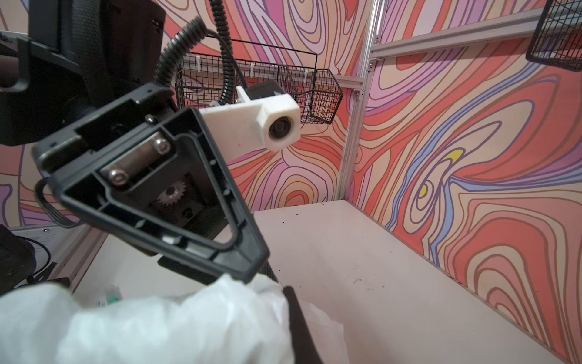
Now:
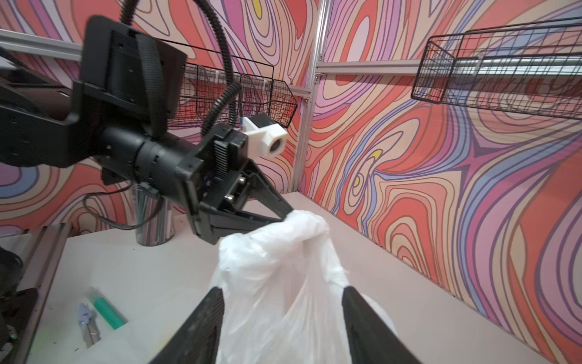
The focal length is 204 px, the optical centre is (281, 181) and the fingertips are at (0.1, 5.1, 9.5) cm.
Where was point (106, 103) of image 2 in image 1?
[65, 72]
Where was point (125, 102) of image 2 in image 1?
[74, 64]
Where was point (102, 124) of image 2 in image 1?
[69, 100]
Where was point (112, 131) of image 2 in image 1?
[76, 107]
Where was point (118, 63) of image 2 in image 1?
[67, 16]
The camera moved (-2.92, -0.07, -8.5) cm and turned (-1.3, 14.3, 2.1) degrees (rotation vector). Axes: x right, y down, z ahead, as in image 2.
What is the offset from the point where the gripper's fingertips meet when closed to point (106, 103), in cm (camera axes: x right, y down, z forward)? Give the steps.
Match in image 1: (65, 72)
Lens distortion: small
Without the rotation = (65, 72) rotated by (1.3, -14.3, -2.1) degrees = (-99, 31)
Parallax in x = -99 - 106 = -205 px
Pixels from centre = -99 - 281 = -380 px
Depth = (focal length × move right - pixels from centre × move ahead) / parallax = (204 × (-2.92) - (-380) × (-8.5)) / (-205) = (-595.68 - 3230) / (-205) = -3825.68 / (-205) = 18.7 cm
Right of the camera ≈ -16.1 cm
Down from the camera ≈ -6.7 cm
Offset = (right, down, depth) - fingertips = (-16.1, -6.7, 18.7) - (0.1, 5.1, 9.5) = (-16.2, -11.8, 9.2) cm
Between the fingers? no
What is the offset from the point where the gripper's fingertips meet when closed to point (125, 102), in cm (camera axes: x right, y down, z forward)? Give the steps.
Match in image 1: (74, 64)
Lens distortion: small
Without the rotation = (74, 64) rotated by (1.3, -14.3, -2.1) degrees = (-81, 21)
Parallax in x = -81 - 125 = -206 px
Pixels from centre = -81 - 281 = -362 px
Depth = (focal length × move right - pixels from centre × move ahead) / parallax = (204 × (-2.92) - (-362) × (-8.5)) / (-206) = (-595.68 - 3077) / (-206) = -3672.68 / (-206) = 17.8 cm
Right of the camera ≈ -13.6 cm
Down from the camera ≈ -6.5 cm
Offset = (right, down, depth) - fingertips = (-13.6, -6.5, 17.8) - (0.1, 5.1, 9.5) = (-13.7, -11.6, 8.3) cm
Between the fingers? no
